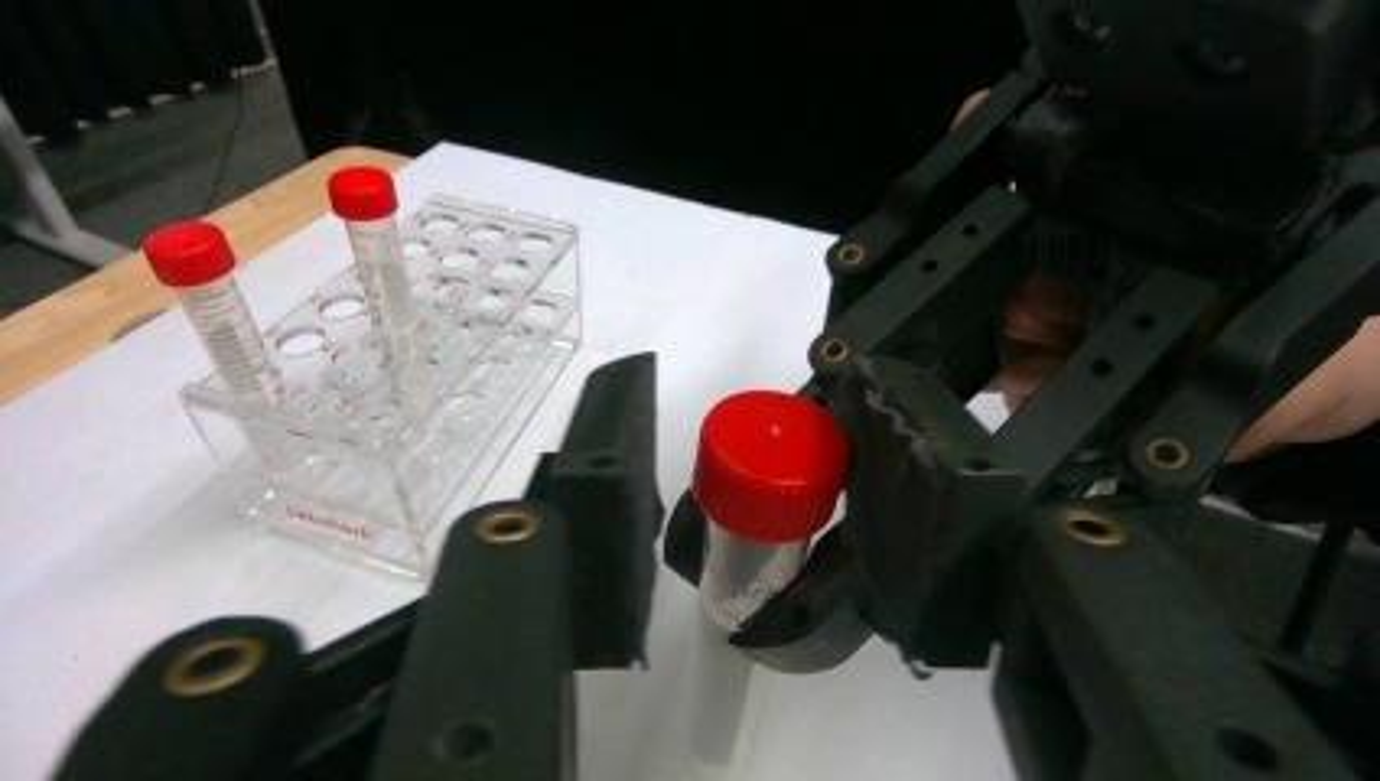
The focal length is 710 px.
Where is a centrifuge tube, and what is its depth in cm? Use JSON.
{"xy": [362, 187], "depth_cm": 23.4}
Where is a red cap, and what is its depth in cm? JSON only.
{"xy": [772, 444], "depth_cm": 9.9}
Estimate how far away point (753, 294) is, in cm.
42.5
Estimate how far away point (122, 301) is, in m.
0.415
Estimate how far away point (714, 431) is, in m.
0.100
